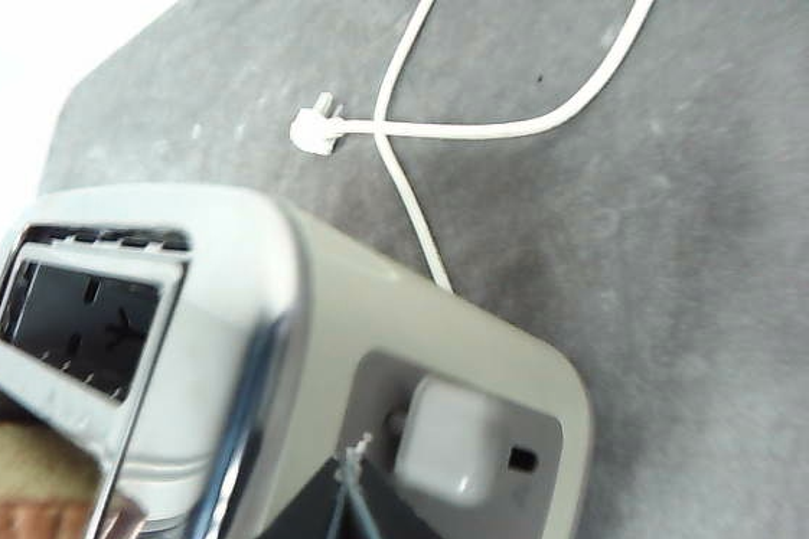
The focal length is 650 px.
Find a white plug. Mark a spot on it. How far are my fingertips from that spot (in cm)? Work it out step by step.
Where the fingertips would meet: at (358, 469), depth: about 13.4 cm
White plug: at (313, 133), depth: about 46.5 cm
Forward = object depth - fingertip depth = 46.5 - 13.4 = 33.1 cm
Right of the fingertips: about -3.2 cm
Down from the fingertips: about -17.6 cm
Total distance = sqrt(forward^2 + right^2 + down^2) = sqrt(33.1^2 + (-3.2)^2 + (-17.6)^2) = 37.6 cm
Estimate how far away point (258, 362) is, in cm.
15.4
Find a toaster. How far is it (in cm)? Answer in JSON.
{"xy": [198, 332], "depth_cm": 17.0}
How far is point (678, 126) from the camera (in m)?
0.290
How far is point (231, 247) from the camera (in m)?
0.173
